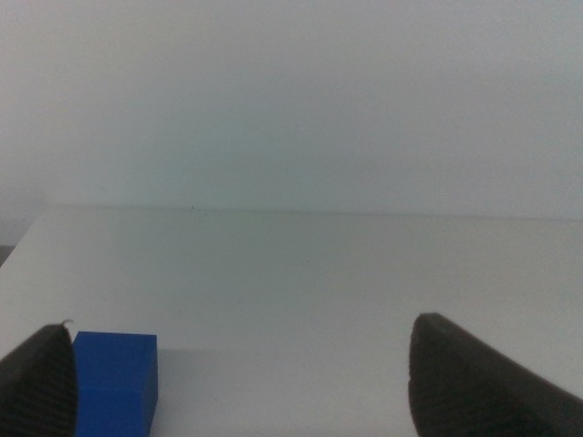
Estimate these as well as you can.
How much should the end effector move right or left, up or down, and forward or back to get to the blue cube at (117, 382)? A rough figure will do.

The blue cube at (117, 382) is 0.06 m left, 0.12 m down and 0.15 m forward.

